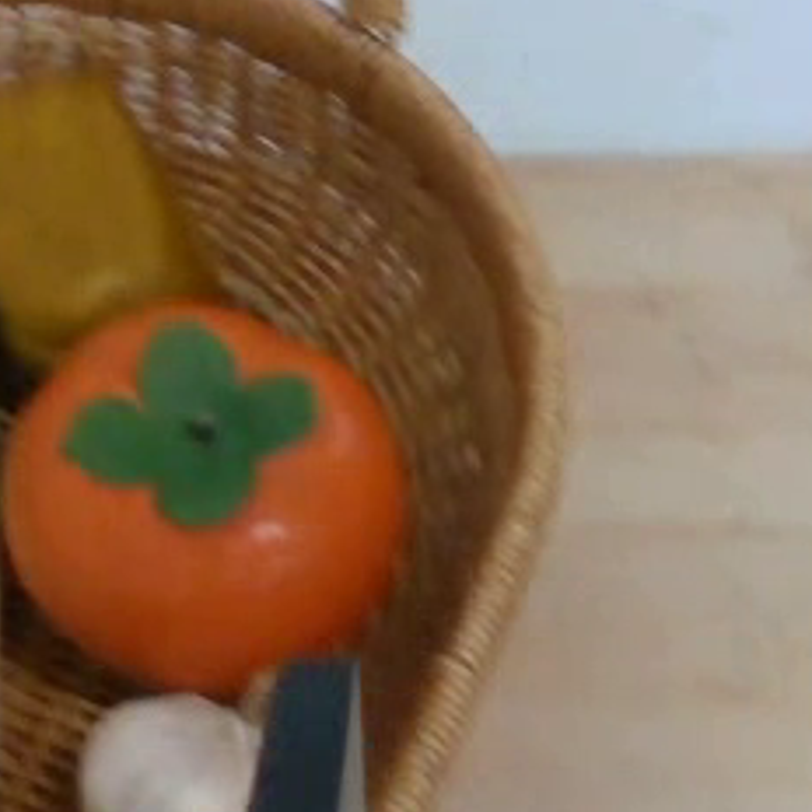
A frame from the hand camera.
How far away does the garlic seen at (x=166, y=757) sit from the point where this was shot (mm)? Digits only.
447
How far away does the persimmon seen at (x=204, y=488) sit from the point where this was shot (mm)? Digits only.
455
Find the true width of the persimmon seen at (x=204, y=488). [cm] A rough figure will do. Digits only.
9
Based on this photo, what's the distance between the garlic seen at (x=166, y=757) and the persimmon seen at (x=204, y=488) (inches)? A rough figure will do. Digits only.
2
